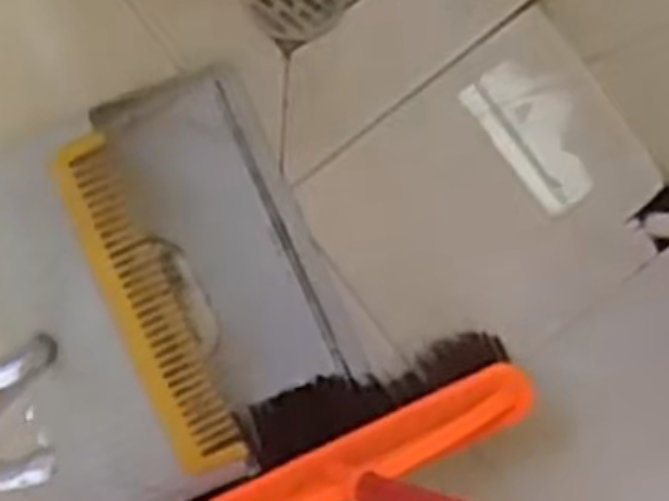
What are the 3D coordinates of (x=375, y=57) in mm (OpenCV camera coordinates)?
(33, -157, 1070)

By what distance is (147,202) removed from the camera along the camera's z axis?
3.292 feet

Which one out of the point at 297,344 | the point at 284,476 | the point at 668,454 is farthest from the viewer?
the point at 668,454

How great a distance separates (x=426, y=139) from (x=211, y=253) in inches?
7.66

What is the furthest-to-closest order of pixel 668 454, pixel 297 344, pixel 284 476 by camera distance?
pixel 668 454 → pixel 297 344 → pixel 284 476

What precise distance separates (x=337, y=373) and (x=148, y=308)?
0.535 feet

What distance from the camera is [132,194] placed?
3.279ft

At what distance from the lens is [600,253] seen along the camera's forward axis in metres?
1.104

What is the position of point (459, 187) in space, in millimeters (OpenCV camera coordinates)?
(100, -51, 1060)

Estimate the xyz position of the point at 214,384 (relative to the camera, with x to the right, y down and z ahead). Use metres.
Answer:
(-0.094, 0.105, 1.015)

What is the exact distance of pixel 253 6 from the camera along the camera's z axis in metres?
1.047

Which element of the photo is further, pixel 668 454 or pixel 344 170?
pixel 668 454

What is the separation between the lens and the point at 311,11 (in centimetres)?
105.8

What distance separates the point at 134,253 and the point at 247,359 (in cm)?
12.8

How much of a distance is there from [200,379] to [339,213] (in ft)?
0.588

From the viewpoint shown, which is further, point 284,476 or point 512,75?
point 512,75

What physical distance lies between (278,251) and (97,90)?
0.189 m

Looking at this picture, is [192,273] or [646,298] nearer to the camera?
[192,273]

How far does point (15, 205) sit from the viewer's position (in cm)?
89.2

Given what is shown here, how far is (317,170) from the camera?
1044 mm

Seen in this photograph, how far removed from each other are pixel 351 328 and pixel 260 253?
9.5 cm

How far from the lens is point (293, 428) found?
1.021 metres

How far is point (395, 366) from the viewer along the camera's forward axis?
103.7 centimetres
